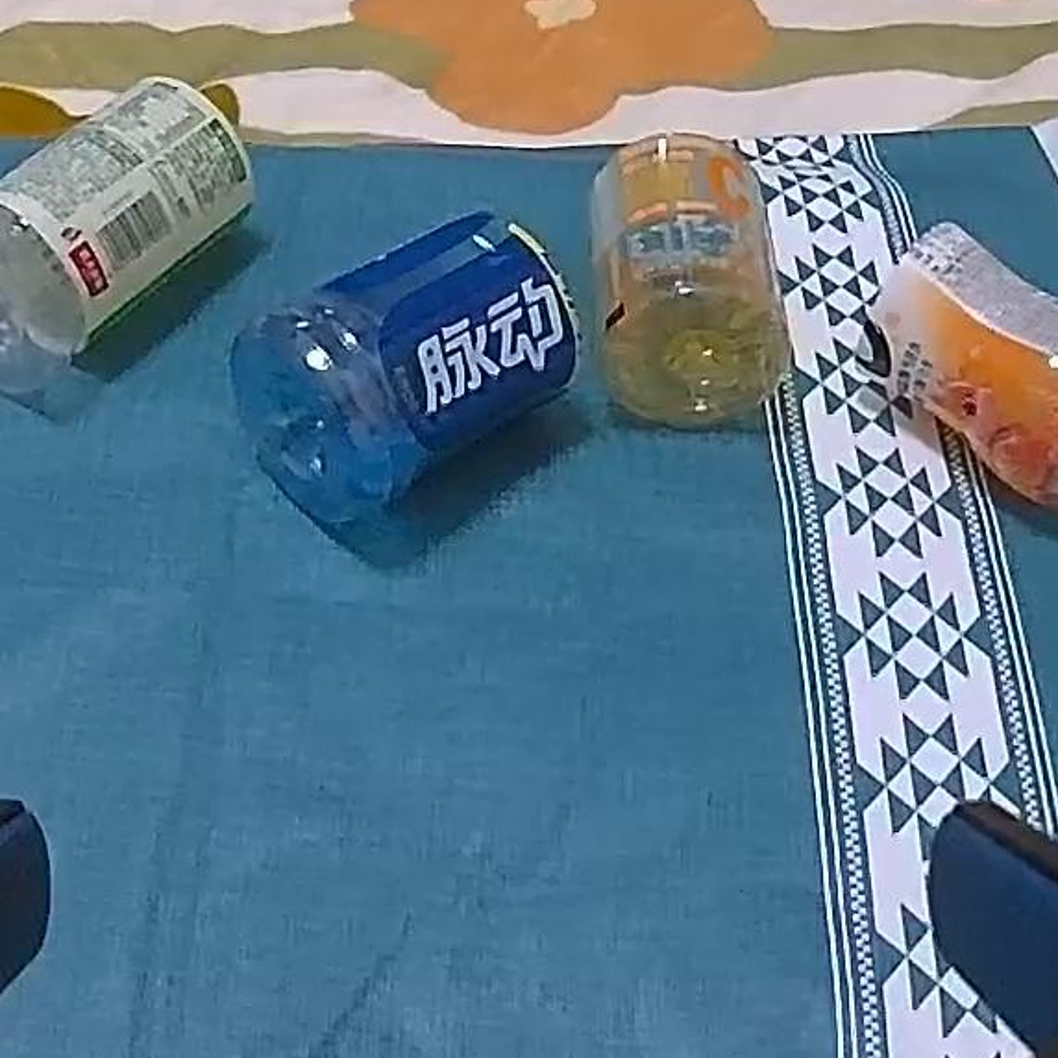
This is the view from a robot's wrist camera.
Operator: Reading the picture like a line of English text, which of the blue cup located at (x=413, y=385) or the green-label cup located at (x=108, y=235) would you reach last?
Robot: The blue cup
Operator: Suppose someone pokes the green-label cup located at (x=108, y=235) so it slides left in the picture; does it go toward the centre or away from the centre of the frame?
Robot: Away from the centre
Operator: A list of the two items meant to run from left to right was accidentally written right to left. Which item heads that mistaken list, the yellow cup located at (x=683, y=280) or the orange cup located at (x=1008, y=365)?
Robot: The orange cup
